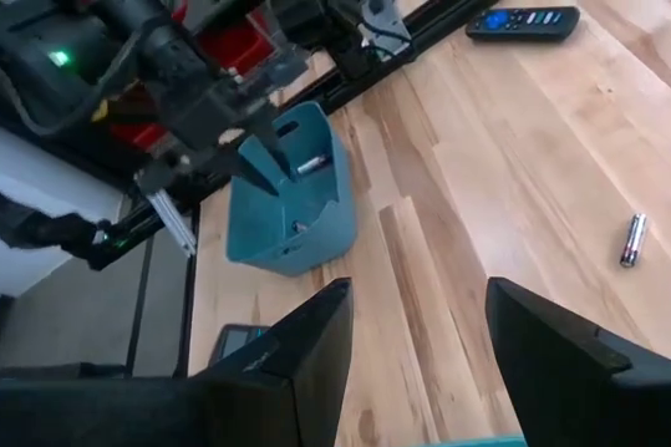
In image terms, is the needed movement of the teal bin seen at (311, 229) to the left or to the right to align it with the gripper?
right
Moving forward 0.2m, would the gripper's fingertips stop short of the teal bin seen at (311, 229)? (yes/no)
yes
